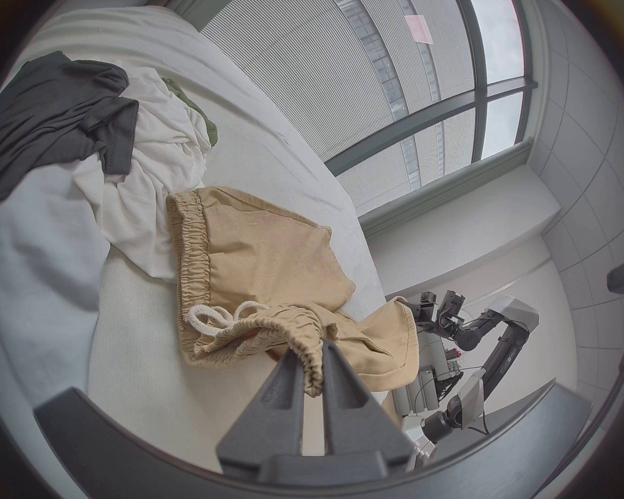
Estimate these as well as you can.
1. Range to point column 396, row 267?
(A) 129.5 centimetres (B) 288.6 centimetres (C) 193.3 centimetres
(C)
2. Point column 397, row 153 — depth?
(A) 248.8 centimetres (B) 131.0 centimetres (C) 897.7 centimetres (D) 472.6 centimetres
(B)
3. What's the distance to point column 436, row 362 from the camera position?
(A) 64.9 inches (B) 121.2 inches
(A)
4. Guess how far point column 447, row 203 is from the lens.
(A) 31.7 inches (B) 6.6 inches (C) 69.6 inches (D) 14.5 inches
(C)
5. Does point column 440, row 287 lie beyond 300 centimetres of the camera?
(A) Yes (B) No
(B)
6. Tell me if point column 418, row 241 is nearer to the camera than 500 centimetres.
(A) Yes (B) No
(A)
